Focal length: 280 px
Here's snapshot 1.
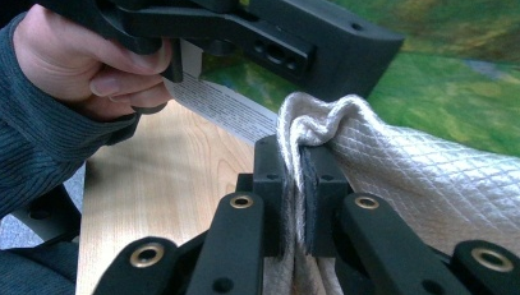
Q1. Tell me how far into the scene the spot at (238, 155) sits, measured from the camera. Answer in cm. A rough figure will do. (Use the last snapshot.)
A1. 26 centimeters

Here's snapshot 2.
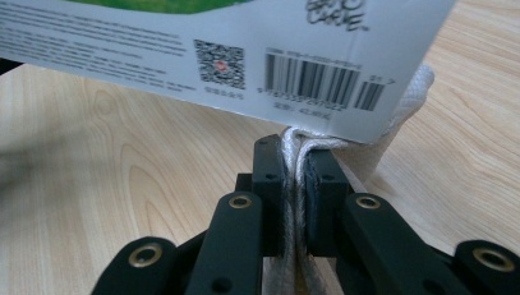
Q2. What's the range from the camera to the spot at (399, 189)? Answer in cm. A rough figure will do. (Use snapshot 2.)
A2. 17 centimeters

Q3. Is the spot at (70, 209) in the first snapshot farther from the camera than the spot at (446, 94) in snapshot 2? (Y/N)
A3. Y

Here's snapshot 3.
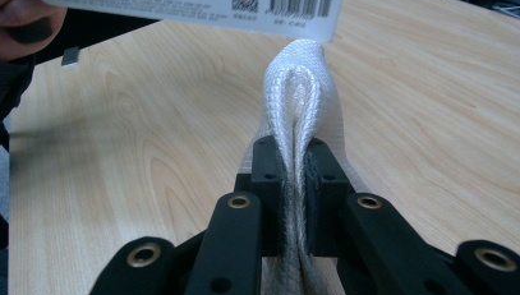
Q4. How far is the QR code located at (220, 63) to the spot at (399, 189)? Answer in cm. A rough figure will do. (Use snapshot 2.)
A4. 14 centimeters

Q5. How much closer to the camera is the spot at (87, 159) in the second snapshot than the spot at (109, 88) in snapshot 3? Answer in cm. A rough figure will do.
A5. 11 centimeters

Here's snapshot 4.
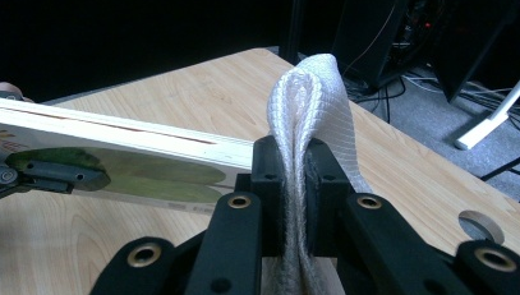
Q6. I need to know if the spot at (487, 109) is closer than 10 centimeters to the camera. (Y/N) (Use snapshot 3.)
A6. N

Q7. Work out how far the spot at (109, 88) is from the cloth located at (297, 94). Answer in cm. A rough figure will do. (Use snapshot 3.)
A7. 31 centimeters

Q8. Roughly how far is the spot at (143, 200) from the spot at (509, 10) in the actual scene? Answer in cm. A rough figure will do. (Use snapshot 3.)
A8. 201 centimeters

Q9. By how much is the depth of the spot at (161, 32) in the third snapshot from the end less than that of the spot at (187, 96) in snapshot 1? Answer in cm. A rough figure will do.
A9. 4 centimeters

